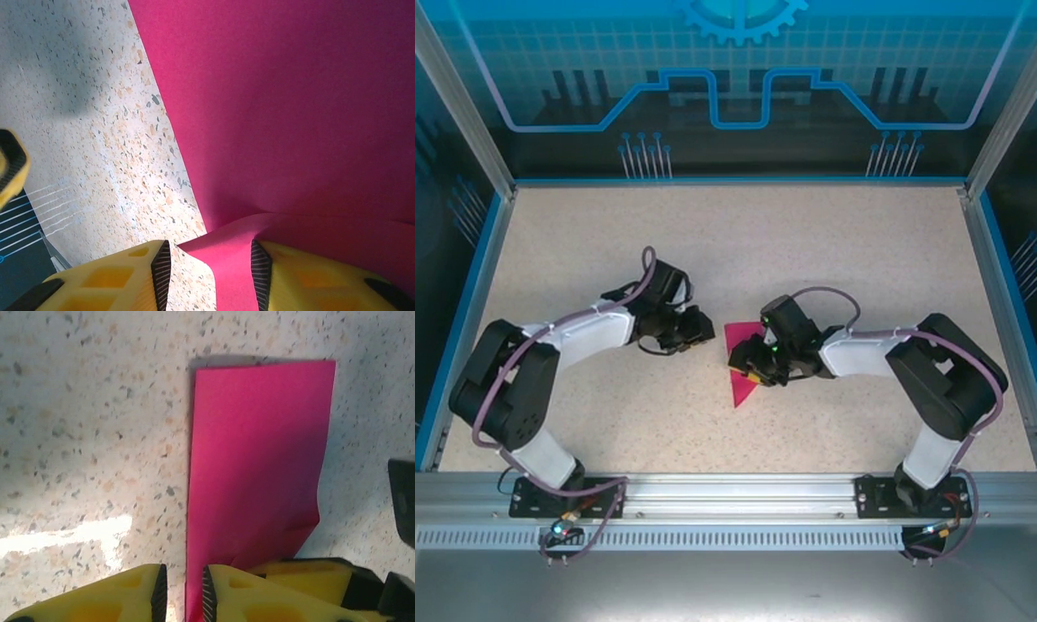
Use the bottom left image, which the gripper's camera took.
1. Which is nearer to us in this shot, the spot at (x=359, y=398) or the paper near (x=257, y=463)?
The paper near (x=257, y=463).
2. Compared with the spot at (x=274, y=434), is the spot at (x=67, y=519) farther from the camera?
No.
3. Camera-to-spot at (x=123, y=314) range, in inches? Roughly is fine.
4 inches.
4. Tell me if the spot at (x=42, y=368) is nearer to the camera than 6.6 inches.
Yes.
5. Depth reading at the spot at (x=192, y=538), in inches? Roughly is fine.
6 inches.
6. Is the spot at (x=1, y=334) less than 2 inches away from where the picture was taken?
No.
